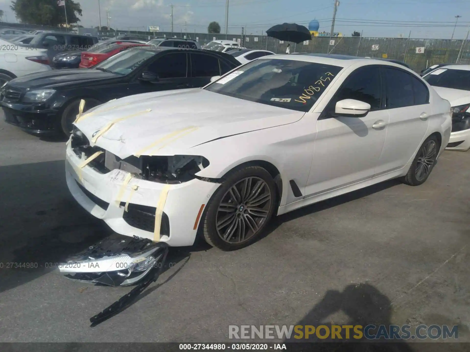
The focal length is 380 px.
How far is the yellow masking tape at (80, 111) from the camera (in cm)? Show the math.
Opposite edges: (82, 99), (76, 121)
Physical span ≈ 26.0 cm
Apparent span = √((82 - 76)² + (121 - 99)²) = 23 px
Distance from the camera = focal length · physical span / apparent span = 380 · 26.0 / 23 = 429.6 cm
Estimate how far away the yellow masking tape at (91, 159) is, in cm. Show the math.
Opposite edges: (79, 167), (101, 150)
Physical span ≈ 23.9 cm
Apparent span = √((101 - 79)² + (167 - 150)²) = 28 px
Distance from the camera = focal length · physical span / apparent span = 380 · 23.9 / 28 = 324.4 cm
